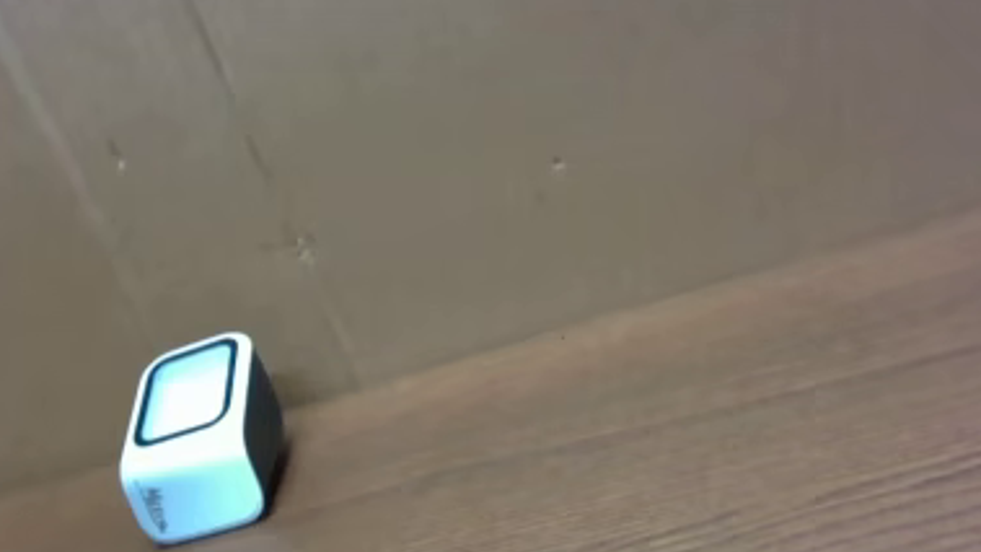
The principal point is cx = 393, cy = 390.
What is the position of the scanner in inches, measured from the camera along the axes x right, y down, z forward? (-4.7, 1.1, 20.7)
